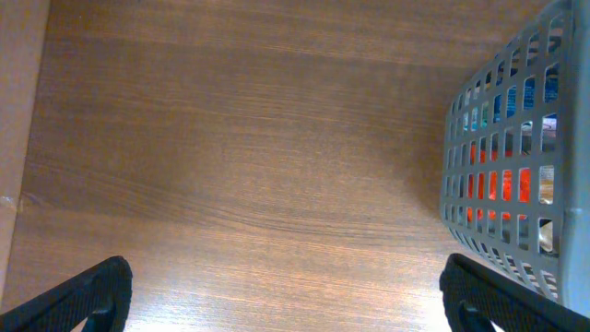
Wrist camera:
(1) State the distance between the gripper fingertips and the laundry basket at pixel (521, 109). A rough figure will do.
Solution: 22cm.
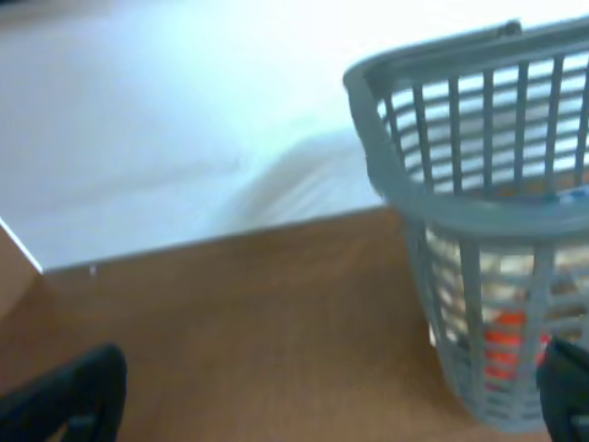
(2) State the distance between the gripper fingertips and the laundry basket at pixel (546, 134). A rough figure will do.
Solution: 43cm.
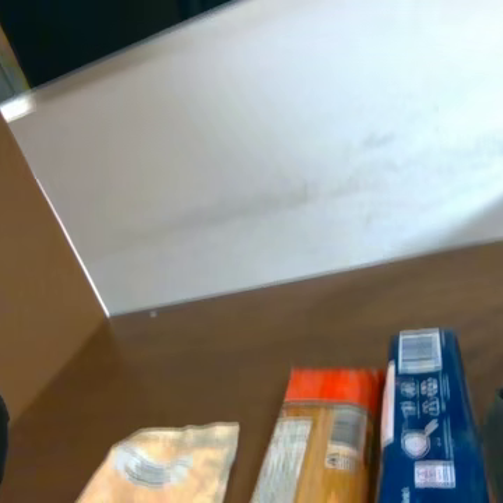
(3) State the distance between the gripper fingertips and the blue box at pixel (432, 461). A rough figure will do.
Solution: 22cm.
